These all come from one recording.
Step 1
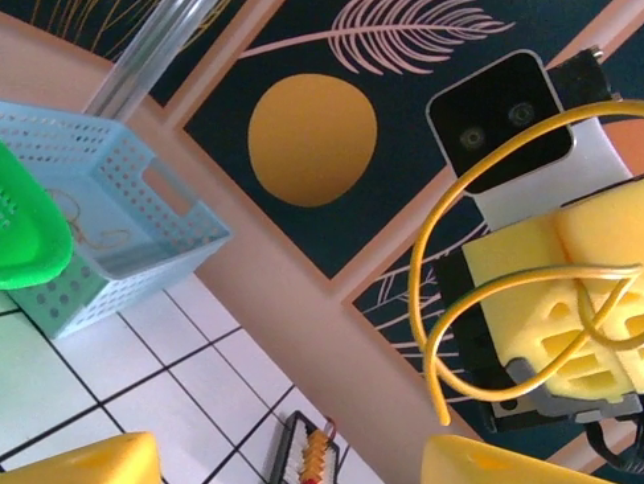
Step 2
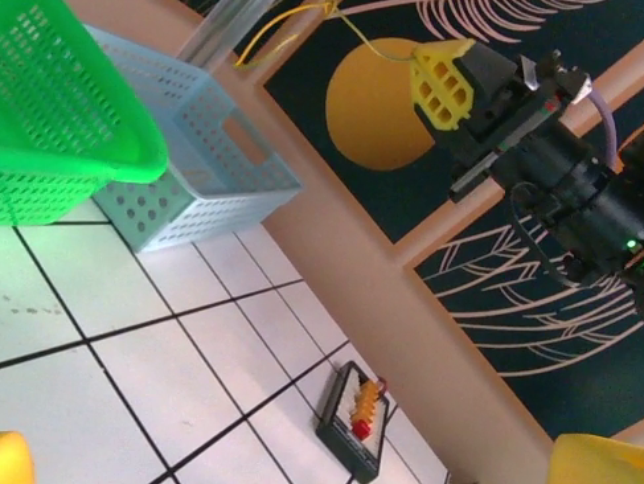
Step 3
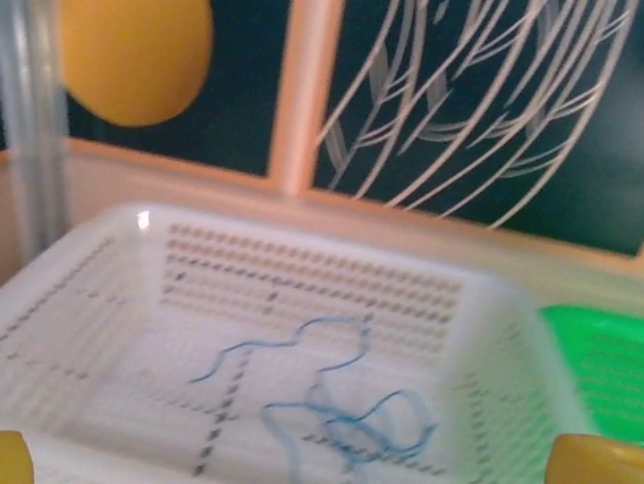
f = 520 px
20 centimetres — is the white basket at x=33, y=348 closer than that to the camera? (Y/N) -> N.
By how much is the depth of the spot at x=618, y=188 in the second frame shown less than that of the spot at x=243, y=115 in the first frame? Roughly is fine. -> 38 centimetres.
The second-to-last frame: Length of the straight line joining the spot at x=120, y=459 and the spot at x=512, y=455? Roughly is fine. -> 56 centimetres.
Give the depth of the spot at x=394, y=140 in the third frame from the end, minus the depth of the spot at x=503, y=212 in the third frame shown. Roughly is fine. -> 19 centimetres.
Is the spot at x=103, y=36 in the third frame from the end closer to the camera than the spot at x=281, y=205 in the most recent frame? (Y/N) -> N.
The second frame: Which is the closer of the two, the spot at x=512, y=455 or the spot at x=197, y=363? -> The spot at x=197, y=363.
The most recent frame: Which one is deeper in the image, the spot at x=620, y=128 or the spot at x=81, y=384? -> The spot at x=620, y=128.
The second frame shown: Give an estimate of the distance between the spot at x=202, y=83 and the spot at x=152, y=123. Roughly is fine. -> 32 centimetres.
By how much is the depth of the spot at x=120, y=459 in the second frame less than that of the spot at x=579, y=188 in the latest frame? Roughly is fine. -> 19 centimetres.
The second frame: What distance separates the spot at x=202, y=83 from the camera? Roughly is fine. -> 68 centimetres.
